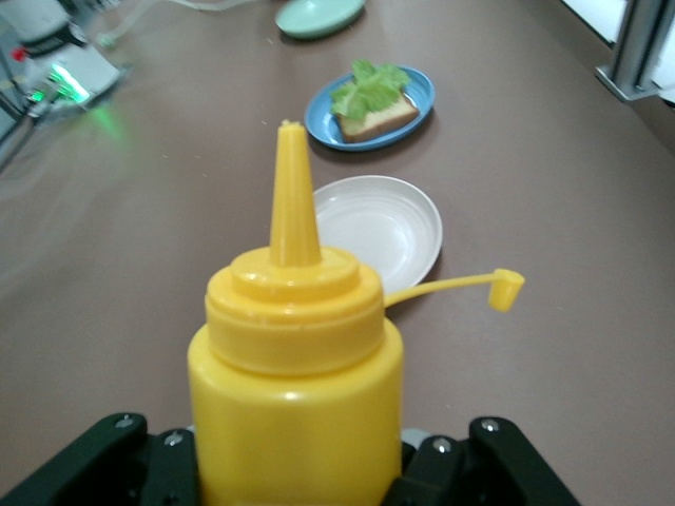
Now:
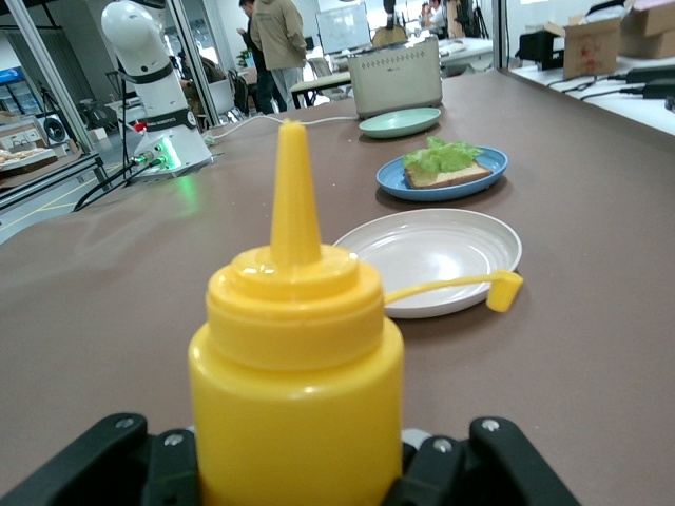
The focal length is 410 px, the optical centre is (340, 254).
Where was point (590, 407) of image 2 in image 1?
[486, 385]
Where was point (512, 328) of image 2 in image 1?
[435, 312]
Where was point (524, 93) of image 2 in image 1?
out of view
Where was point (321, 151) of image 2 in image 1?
[241, 62]
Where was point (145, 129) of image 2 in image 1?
[26, 56]
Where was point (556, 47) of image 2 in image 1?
out of view
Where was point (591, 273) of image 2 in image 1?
[500, 244]
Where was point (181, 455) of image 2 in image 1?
on the gripper
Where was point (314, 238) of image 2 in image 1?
moved
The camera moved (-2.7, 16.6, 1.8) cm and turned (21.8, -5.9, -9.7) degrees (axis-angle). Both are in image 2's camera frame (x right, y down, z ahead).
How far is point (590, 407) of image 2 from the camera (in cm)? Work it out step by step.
Match in image 1: (486, 385)
Lens distortion: small
Corrected for the turn = (486, 385) rotated by (-21.8, 5.9, 9.7) degrees = (533, 642)
Parallax in y = 642 - 407 = 235 px
Pixels from centre = 642 - 254 = 388 px
Depth = (focal length * move down - pixels from centre * move ahead) / parallax = (410 * 16.6 - 388 * 1.8) / 235 = (6806 - 698.4) / 235 = 6107.6 / 235 = 26.0 cm
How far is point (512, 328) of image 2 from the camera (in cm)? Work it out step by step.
Match in image 1: (435, 312)
Lens distortion: small
Corrected for the turn = (435, 312) rotated by (-21.8, 5.9, 9.7) degrees = (471, 517)
Parallax in y = 517 - 328 = 189 px
Pixels from centre = 517 - 254 = 263 px
Depth = (focal length * move down - pixels from centre * move ahead) / parallax = (410 * 16.6 - 263 * 1.8) / 189 = (6806 - 473.4) / 189 = 6332.6 / 189 = 33.5 cm
